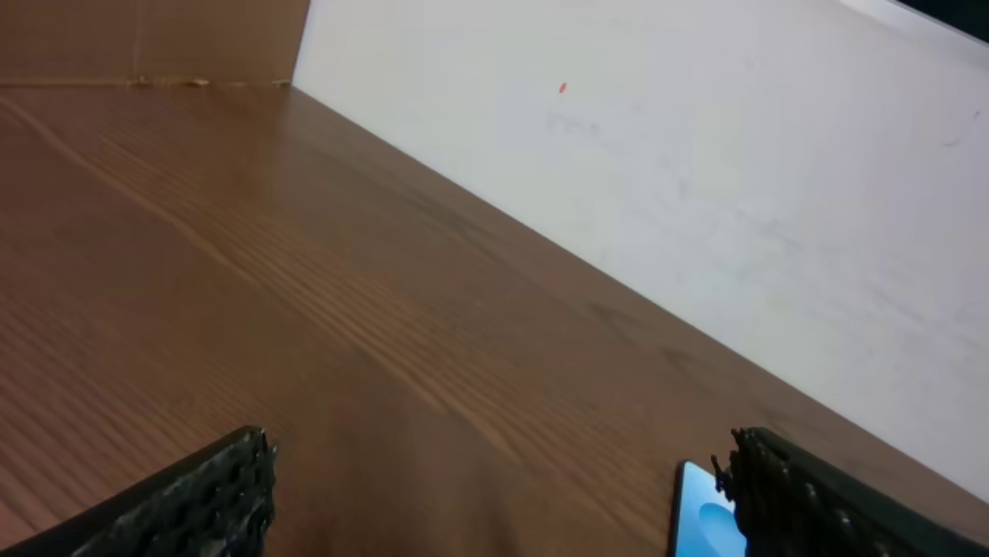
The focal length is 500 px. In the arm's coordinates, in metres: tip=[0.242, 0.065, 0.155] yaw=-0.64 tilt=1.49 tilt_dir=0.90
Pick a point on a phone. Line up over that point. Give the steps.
Phone: pixel (705, 536)
Going straight down, the gripper lands: below the picture
Gap right in the picture ~ 0.223 m
Gap up in the picture ~ 0.132 m
Picture right, in the arm's axes = (cos(yaw), sin(yaw)) = (cos(-0.64), sin(-0.64)) = (0.802, -0.597)
Picture up, in the arm's axes = (-sin(yaw), cos(yaw)) = (0.597, 0.802)
Move = gap right * picture right + gap up * picture up = 0.223 * (0.802, -0.597) + 0.132 * (0.597, 0.802) = (0.258, -0.027) m
Target = tip + move = (0.242, 0.065) + (0.258, -0.027) = (0.500, 0.038) m
Length of the move = sqrt(0.258**2 + (-0.027)**2) = 0.259 m
Lined up before moving (within 0.02 m)? 0.259 >= 0.02, so no
